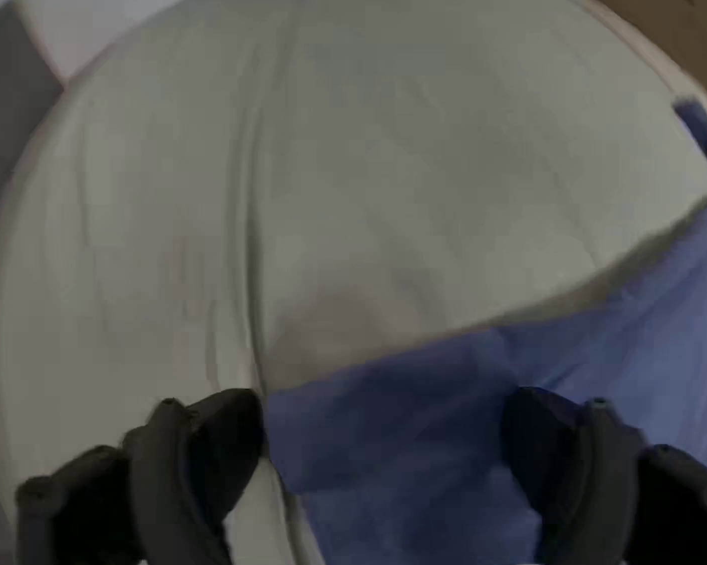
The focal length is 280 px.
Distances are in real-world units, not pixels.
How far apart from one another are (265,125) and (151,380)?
0.122 m

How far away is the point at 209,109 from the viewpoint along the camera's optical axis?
0.128 meters

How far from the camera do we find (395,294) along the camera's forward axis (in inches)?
3.62

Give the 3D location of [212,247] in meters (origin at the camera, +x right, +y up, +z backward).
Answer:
(-0.055, 0.013, -0.103)

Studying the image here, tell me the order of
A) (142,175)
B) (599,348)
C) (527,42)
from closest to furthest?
(599,348)
(142,175)
(527,42)

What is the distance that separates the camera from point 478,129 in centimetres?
11.2

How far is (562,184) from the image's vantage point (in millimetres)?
102

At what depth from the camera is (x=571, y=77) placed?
131 mm

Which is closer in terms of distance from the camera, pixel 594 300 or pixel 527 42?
pixel 594 300

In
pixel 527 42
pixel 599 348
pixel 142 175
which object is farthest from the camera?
pixel 527 42

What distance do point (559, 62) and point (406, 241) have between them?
0.718 ft

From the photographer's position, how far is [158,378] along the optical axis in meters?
0.090

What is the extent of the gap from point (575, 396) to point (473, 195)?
0.089 metres

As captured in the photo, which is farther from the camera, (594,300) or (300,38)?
(300,38)

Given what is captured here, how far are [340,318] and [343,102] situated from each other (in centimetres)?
10.4

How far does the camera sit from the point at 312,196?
10.6 cm

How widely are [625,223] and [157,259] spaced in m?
0.216

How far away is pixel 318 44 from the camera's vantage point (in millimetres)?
142

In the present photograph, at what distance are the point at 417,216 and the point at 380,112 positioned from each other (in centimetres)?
5.9

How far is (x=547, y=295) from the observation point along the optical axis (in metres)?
0.088

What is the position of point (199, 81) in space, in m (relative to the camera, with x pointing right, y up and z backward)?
(-0.106, 0.130, -0.140)

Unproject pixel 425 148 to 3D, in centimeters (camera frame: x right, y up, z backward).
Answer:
(3.0, 5.7, -11.0)

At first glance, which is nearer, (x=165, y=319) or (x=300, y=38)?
(x=165, y=319)
